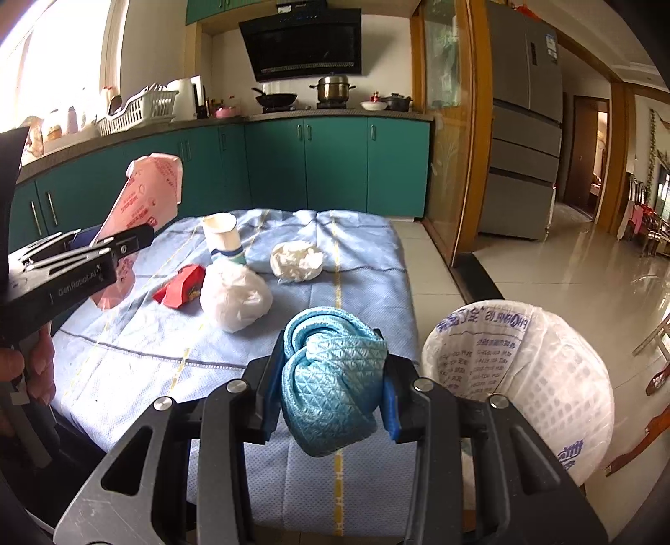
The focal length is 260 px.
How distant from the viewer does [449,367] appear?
301 mm

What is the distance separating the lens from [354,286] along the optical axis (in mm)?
325

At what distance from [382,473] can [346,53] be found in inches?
87.27

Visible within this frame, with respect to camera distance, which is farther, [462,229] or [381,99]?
[381,99]

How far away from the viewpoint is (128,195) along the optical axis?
0.151 m

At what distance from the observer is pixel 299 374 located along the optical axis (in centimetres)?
8.5

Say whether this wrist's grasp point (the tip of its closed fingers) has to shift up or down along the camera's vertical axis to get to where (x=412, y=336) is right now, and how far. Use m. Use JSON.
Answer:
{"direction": "down", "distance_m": 0.030}

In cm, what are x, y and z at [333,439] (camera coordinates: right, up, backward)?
(0.1, -5.9, -7.7)

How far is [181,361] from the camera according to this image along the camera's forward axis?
8.60 inches

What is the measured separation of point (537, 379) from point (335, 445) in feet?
1.268

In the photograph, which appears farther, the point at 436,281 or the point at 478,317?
the point at 436,281

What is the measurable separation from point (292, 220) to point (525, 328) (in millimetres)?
468

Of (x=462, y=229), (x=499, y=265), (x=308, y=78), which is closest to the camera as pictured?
(x=462, y=229)

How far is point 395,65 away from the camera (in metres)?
1.559

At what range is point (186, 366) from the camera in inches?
8.38

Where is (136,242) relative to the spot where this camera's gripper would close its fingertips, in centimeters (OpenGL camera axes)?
(-13.9, 5.8, -1.4)

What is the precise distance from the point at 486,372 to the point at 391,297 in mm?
209

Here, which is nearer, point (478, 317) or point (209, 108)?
point (478, 317)

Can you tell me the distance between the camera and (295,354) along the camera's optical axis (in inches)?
3.69

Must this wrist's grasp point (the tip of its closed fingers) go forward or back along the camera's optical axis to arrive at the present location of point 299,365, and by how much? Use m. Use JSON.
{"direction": "back", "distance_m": 0.040}

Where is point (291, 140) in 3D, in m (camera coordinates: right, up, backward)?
(-0.265, 0.862, -1.530)

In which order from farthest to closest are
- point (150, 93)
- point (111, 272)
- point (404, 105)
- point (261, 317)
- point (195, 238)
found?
point (404, 105) → point (150, 93) → point (195, 238) → point (261, 317) → point (111, 272)

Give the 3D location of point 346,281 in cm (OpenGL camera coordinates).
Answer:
(1.9, -1.2, -33.5)

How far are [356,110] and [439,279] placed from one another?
1.145 metres

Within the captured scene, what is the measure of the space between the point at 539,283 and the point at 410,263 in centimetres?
81.6

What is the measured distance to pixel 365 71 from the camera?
1612 mm

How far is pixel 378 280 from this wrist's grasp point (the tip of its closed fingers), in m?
0.213
